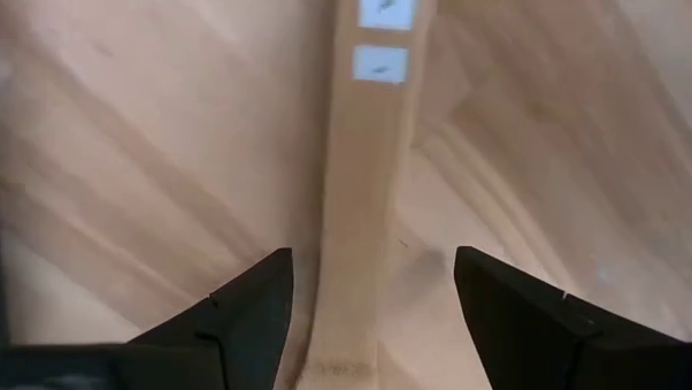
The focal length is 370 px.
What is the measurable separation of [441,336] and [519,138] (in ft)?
0.230

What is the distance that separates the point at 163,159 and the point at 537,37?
4.30 inches

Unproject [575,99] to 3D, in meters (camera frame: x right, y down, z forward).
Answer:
(0.064, -0.027, 0.103)

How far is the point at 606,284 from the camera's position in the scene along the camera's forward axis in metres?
0.121

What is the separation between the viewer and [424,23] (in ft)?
0.303

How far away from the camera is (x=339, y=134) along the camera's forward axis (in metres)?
0.099

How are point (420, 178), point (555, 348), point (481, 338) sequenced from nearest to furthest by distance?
point (555, 348) → point (481, 338) → point (420, 178)

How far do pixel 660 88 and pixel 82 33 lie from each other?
158 mm

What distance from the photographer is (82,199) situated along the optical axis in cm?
11.1

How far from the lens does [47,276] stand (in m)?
0.118

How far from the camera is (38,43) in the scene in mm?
98

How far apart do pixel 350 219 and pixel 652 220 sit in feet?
0.312

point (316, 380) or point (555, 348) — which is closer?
point (555, 348)

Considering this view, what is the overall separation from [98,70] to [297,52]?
0.179ft

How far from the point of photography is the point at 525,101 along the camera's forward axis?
0.103 metres

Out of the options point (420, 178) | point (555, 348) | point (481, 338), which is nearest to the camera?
point (555, 348)

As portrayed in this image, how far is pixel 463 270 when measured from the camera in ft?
0.324

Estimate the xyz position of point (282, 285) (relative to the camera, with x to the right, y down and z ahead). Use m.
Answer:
(-0.015, 0.022, 0.088)

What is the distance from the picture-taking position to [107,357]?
3.4 cm

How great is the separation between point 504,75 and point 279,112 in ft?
0.205

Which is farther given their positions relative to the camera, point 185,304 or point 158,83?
point 185,304

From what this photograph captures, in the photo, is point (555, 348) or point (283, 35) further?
point (283, 35)

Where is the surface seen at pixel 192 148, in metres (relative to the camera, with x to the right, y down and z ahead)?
(-0.044, -0.013, 0.107)
